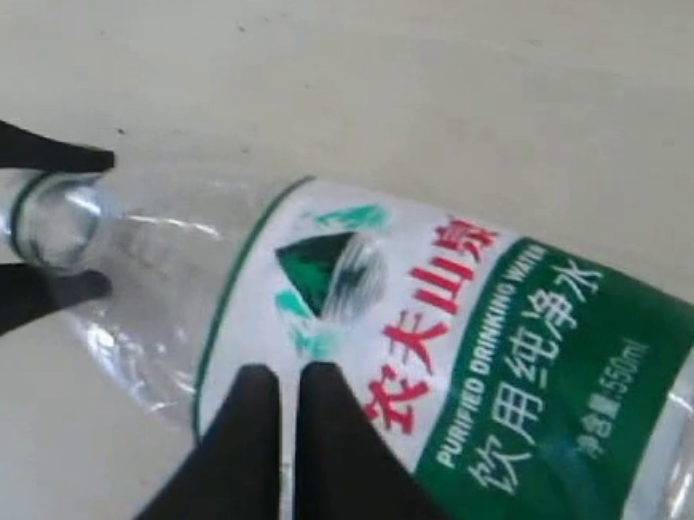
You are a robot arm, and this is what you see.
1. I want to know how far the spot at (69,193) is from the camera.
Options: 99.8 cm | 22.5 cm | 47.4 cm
22.5 cm
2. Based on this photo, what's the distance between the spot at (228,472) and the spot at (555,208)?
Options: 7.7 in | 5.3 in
5.3 in
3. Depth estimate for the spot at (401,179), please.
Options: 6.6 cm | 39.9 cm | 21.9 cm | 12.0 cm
21.9 cm
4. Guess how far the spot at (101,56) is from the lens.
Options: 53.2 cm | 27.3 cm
27.3 cm
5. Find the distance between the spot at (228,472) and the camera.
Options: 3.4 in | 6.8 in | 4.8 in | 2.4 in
3.4 in
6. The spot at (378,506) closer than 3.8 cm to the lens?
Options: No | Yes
No
